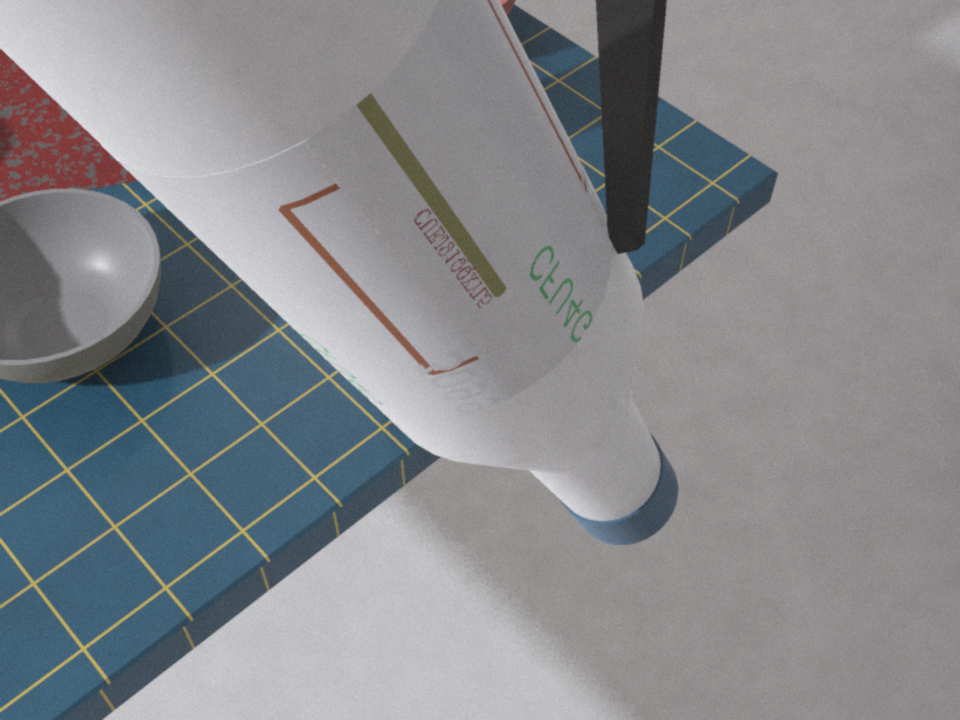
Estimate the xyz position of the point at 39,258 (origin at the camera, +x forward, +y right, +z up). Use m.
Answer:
(0.657, -0.254, 0.058)

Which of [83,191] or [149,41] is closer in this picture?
[149,41]

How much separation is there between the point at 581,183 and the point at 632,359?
1.69 inches

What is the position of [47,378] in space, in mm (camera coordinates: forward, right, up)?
(586, -222, -10)

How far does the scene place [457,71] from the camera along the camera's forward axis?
15.4 cm

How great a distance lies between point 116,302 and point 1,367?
0.306ft

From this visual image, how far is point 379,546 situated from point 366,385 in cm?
119.0

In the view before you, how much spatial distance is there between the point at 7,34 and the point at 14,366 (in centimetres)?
47.4

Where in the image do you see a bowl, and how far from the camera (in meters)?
(72, 282), 0.660 meters

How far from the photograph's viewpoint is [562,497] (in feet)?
0.937

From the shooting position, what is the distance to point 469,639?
1.300 meters

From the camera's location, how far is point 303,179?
0.150m

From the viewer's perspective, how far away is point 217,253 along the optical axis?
17.6cm

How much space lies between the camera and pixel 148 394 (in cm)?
61.8

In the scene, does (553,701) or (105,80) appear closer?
(105,80)

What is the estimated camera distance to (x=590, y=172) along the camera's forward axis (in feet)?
2.374

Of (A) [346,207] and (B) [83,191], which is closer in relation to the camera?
(A) [346,207]

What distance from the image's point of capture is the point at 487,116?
0.534ft
